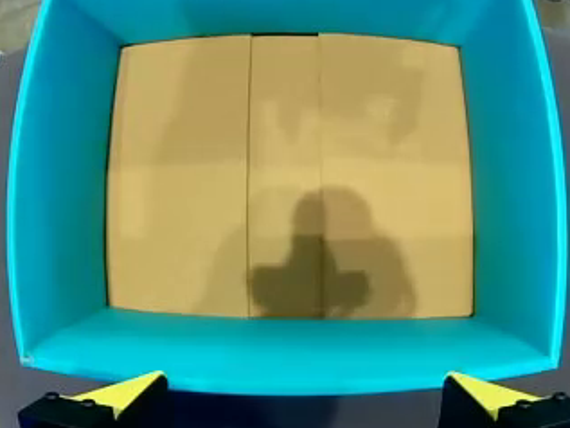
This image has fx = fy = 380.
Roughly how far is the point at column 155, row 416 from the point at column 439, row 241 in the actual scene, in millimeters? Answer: I'd say 298mm.
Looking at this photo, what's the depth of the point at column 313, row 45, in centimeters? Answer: Close to 34.7cm.
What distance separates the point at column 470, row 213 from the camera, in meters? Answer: I'd say 0.331m.
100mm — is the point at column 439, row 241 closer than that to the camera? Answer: No.
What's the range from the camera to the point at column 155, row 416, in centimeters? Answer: 9.6cm from the camera.
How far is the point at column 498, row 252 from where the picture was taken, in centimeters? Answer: Maybe 27.9cm.
